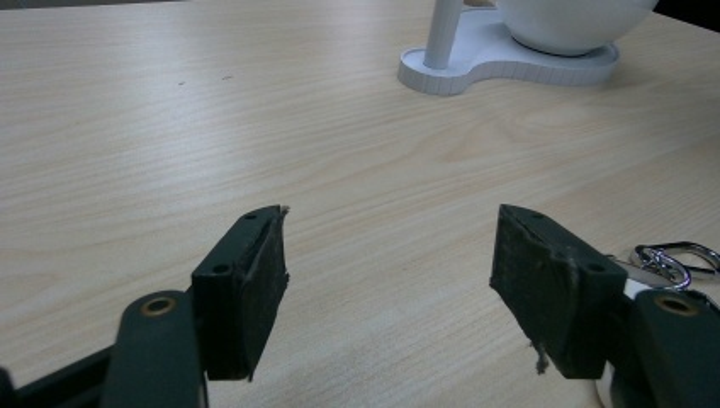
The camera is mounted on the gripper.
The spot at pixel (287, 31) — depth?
roughly 36.1 cm
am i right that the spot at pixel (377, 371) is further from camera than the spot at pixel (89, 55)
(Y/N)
N
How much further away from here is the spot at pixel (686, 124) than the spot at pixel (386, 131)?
roughly 4.5 cm
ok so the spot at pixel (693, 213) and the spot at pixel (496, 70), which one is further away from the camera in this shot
the spot at pixel (496, 70)
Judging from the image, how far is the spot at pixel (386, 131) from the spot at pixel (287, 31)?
roughly 19.0 cm
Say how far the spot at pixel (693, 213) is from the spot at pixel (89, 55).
roughly 43.3 cm
